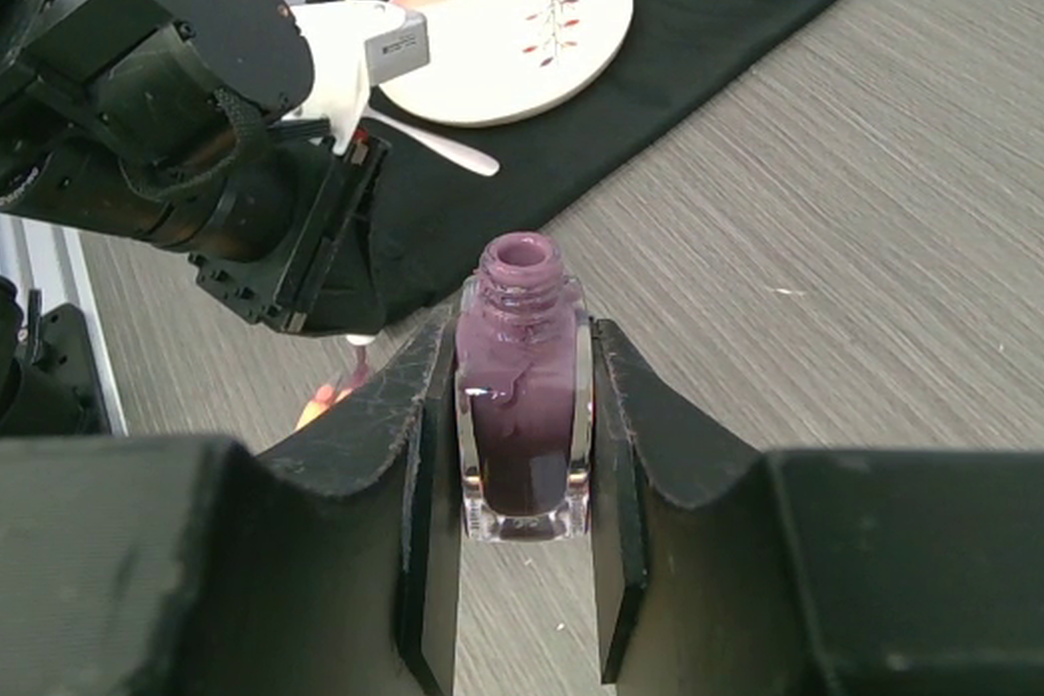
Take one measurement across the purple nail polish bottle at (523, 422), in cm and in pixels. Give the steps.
True span: about 5.0 cm
Endpoints: (523, 234), (523, 539)
Span in the image = 539 - 234 = 305 px
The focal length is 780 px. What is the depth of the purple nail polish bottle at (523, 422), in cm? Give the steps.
Distance from the camera = focal length * true span / span in the image = 780 * 5.0 / 305 = 12.8 cm
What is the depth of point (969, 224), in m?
0.44
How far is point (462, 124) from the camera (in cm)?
55.3
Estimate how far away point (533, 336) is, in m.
0.12
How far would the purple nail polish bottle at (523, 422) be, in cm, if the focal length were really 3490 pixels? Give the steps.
Distance from the camera = focal length * true span / span in the image = 3490 * 5.0 / 305 = 57.2 cm
